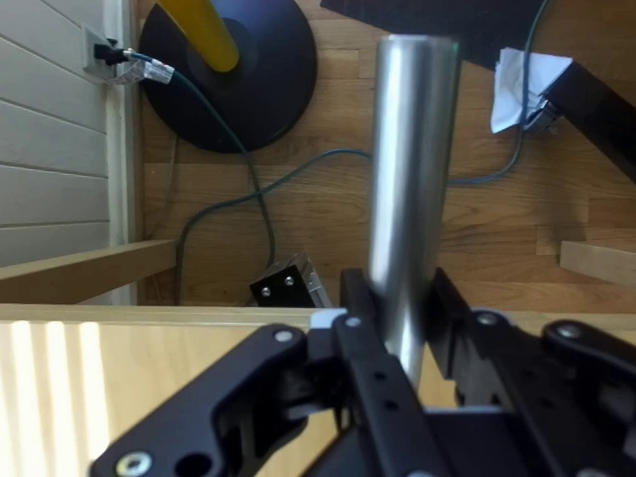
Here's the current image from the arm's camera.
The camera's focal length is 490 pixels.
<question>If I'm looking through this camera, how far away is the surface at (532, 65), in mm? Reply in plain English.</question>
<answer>The range from the camera to the surface at (532, 65) is 926 millimeters.</answer>
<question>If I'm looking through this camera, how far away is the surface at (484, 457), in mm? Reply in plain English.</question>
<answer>The range from the camera to the surface at (484, 457) is 85 millimeters.</answer>
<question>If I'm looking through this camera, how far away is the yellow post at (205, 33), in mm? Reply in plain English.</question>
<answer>The range from the camera to the yellow post at (205, 33) is 723 millimeters.</answer>
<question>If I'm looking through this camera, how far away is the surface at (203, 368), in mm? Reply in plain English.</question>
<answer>The range from the camera to the surface at (203, 368) is 249 millimeters.</answer>
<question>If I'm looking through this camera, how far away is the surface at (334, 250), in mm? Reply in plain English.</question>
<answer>The range from the camera to the surface at (334, 250) is 986 millimeters.</answer>
